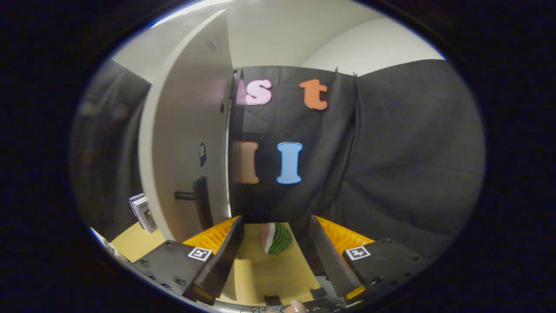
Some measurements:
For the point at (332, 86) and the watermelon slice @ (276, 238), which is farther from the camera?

the point at (332, 86)

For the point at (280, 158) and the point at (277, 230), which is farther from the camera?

the point at (280, 158)

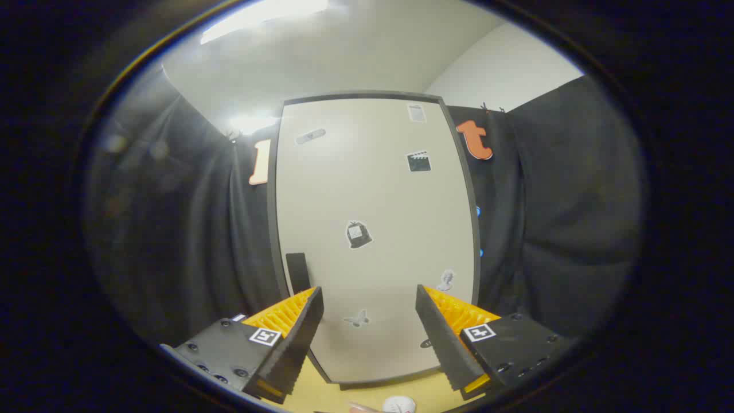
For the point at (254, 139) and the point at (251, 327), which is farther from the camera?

the point at (254, 139)

